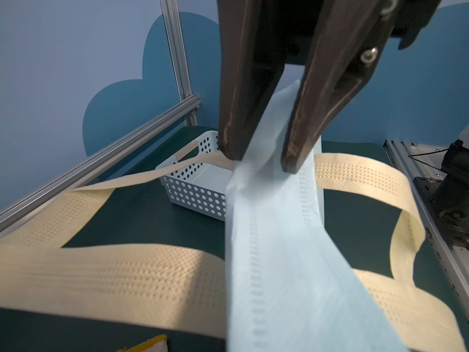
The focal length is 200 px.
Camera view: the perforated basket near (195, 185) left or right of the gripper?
left
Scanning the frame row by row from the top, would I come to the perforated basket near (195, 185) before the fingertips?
yes
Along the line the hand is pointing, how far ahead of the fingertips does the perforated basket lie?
around 26.1 cm
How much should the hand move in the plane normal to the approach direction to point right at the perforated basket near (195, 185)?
10.0 cm left and 7.3 cm down
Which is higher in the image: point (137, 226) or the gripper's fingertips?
point (137, 226)
